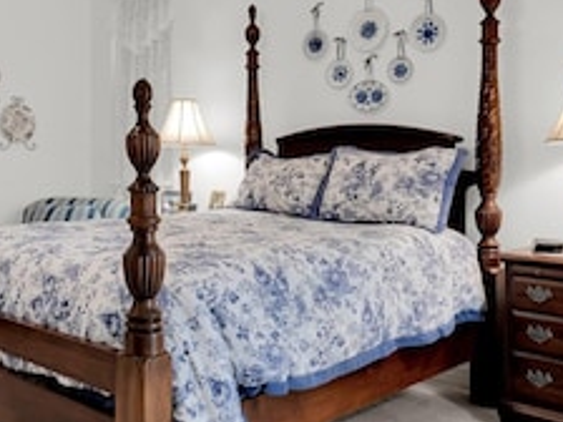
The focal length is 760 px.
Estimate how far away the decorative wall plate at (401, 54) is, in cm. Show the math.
Opposite edges: (395, 31), (402, 84)
Physical size ≈ 29.9 cm
Size in the image = sqrt((402 - 395)^2 + (84 - 31)^2) = 53 px
Depth = focal length * physical size / size in the image = 760 * 29.9 / 53 = 428.8 cm
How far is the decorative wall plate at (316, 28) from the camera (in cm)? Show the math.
Opposite edges: (315, 3), (315, 59)
Physical size ≈ 34.9 cm
Size in the image = 59 - 3 = 56 px
Depth = focal length * physical size / size in the image = 760 * 34.9 / 56 = 473.6 cm
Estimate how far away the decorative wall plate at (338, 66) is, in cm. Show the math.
Opposite edges: (343, 36), (337, 89)
Physical size ≈ 31.7 cm
Size in the image = sqrt((343 - 337)^2 + (89 - 36)^2) = 53 px
Depth = focal length * physical size / size in the image = 760 * 31.7 / 53 = 454.6 cm
